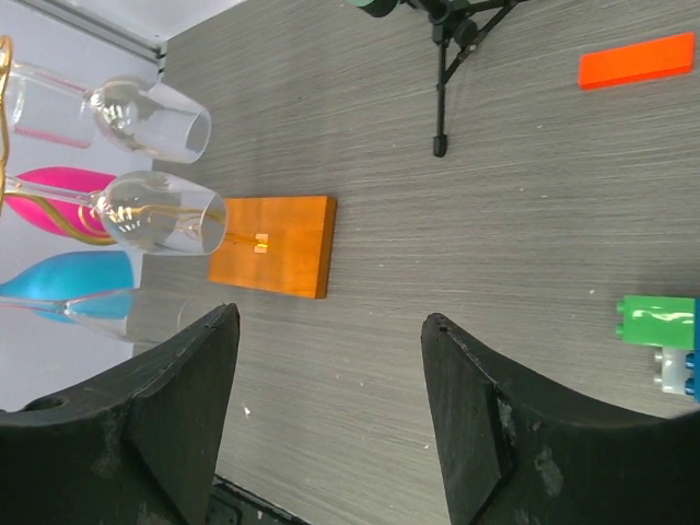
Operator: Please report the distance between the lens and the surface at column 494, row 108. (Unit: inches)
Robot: Maybe 17.8 in.
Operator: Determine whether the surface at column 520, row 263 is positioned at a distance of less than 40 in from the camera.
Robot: yes
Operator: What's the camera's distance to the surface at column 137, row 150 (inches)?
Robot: The camera is 16.7 in from the surface at column 137, row 150.
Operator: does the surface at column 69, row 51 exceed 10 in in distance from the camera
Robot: yes
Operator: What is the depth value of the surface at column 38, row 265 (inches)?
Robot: Somewhere near 18.8 in.
